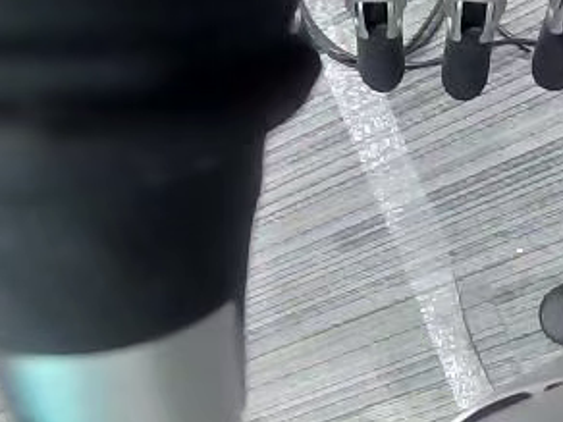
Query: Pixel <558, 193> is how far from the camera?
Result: 22.4 inches
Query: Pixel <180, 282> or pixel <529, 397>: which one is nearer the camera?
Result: Pixel <180, 282>
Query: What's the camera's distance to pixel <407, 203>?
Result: 24.9 inches
